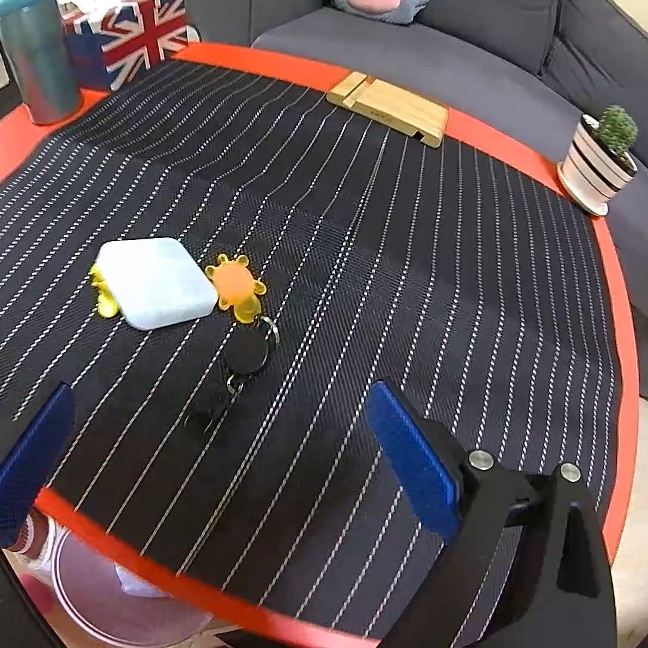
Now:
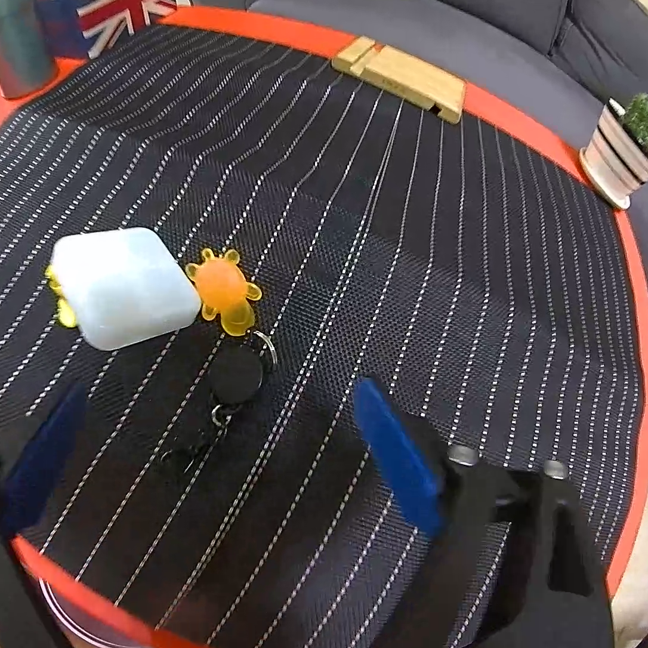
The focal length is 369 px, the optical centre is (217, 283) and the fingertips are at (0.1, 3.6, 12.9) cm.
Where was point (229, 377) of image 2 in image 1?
[241, 353]
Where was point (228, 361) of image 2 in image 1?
[240, 342]
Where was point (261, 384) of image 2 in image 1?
[267, 359]
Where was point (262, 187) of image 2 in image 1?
[266, 206]
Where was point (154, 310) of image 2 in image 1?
[183, 301]
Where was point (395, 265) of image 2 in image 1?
[376, 268]
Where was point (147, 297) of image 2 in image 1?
[177, 291]
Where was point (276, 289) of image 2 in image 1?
[278, 286]
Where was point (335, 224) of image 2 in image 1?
[326, 235]
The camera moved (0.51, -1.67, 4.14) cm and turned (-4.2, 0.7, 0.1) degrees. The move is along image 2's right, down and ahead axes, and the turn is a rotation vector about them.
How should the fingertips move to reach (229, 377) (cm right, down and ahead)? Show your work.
Same point in image 1: (241, 353)
Lens distortion: small
Corrected for the turn = (241, 353) rotated by (4.2, -0.7, -0.1) degrees = (236, 325)
Disparity in y = 325 − 377 = -52 px
Pixels from centre = 325 − 283 = 42 px
Depth = (focal length × move down − pixels from centre × move ahead) / disparity = (369 × (-1.67) − 42 × 4.14) / (-52) = (-616.23 − 173.88) / (-52) = -790.11 / (-52) = 15.2 cm
Right of the camera = (x − centre x) × depth / focal length = (229 − 217) × 15.2 / 369 = 0.5 cm
Down from the camera = (y − centre y) × depth / focal length = (377 − 283) × 15.2 / 369 = 3.9 cm
Offset = (right, down, depth) − fingertips = (0.5, 3.9, 15.2) − (0.1, 3.6, 12.9) = (0.4, 0.3, 2.3) cm
Would closing now pinch that exact spot? no
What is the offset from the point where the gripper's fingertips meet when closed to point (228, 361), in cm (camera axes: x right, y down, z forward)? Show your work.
Same point in image 1: (240, 342)
Lens distortion: small
Corrected for the turn = (240, 342) rotated by (4.2, -0.7, -0.1) degrees = (235, 314)
Disparity in y = 314 − 361 = -47 px
Pixels from centre = 314 − 283 = 31 px
Depth = (focal length × move down − pixels from centre × move ahead) / disparity = (369 × (-1.67) − 31 × 4.14) / (-47) = (-616.23 − 128.34) / (-47) = -744.57 / (-47) = 15.8 cm
Right of the camera = (x − centre x) × depth / focal length = (228 − 217) × 15.8 / 369 = 0.5 cm
Down from the camera = (y − centre y) × depth / focal length = (361 − 283) × 15.8 / 369 = 3.3 cm
Offset = (right, down, depth) − fingertips = (0.5, 3.3, 15.8) − (0.1, 3.6, 12.9) = (0.4, -0.3, 2.9) cm
Would closing now pinch that exact spot? no
